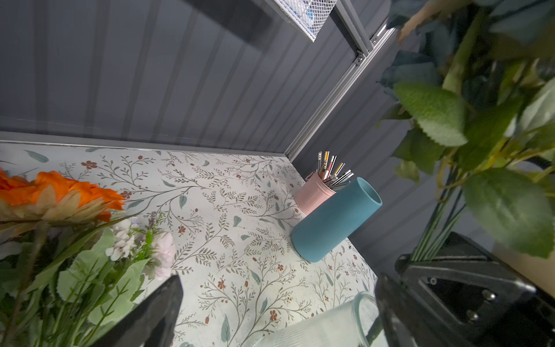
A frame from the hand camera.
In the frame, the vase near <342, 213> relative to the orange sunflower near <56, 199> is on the right.
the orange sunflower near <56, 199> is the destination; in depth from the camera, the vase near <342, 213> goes closer
